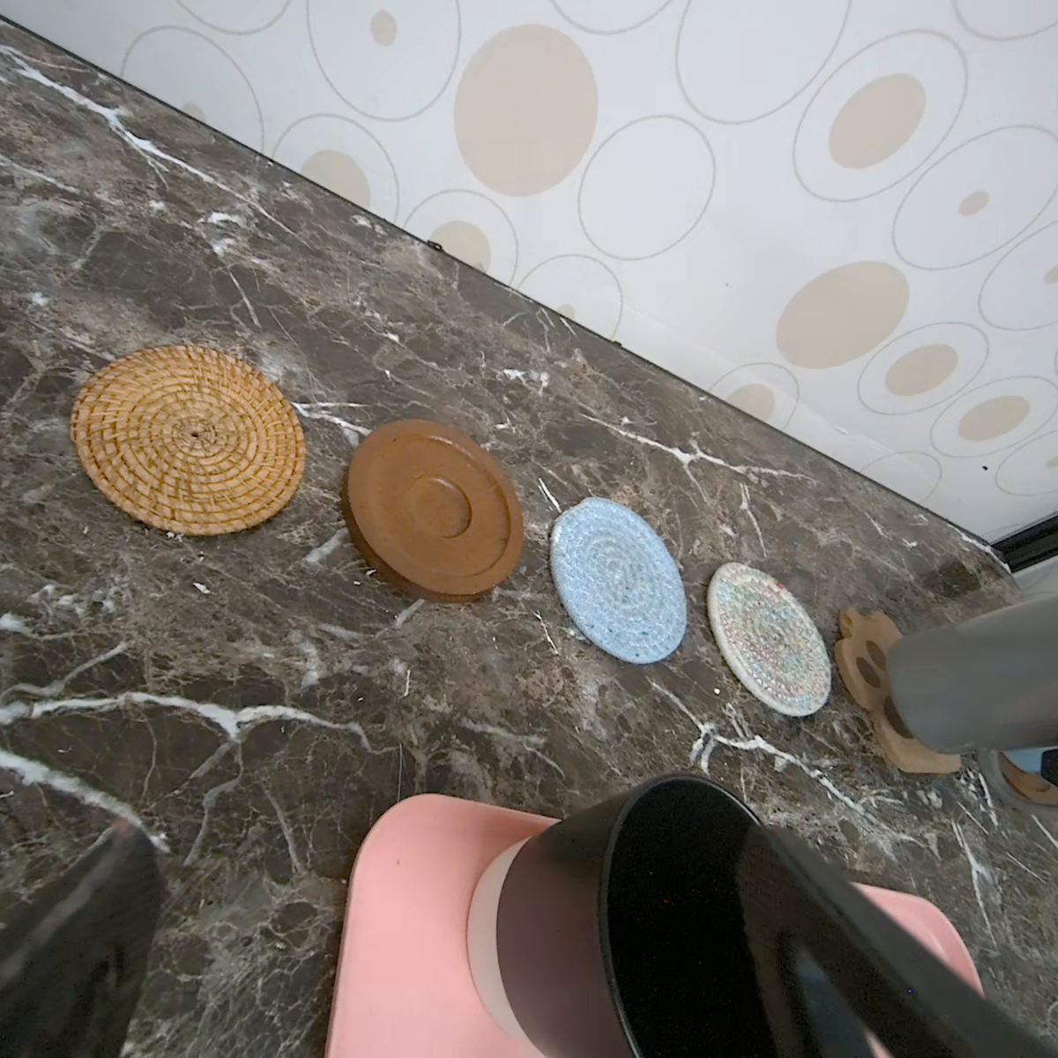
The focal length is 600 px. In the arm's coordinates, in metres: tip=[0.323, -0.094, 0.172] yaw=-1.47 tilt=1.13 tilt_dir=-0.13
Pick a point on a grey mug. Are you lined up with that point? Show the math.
Grey mug: at (1015, 668)
Where the gripper would land, going straight down: (245, 931)
Offset right in the image ≈ 0.399 m
Offset up in the image ≈ 0.123 m
Image right, in the arm's axes = (cos(yaw), sin(yaw)) = (cos(-1.47), sin(-1.47)) = (0.101, -0.995)
Image up, in the arm's axes = (-sin(yaw), cos(yaw)) = (0.995, 0.101)
Move = offset right · image right + offset up · image up = 0.399 · (0.101, -0.995) + 0.123 · (0.995, 0.101) = (0.163, -0.385) m
Target = tip + move = (0.323, -0.094) + (0.163, -0.385) = (0.486, -0.479) m
Distance to move = √(0.163² + (-0.385)²) = 0.418 m
Lined up (within 0.02 m)? 0.418 ≥ 0.02, so no
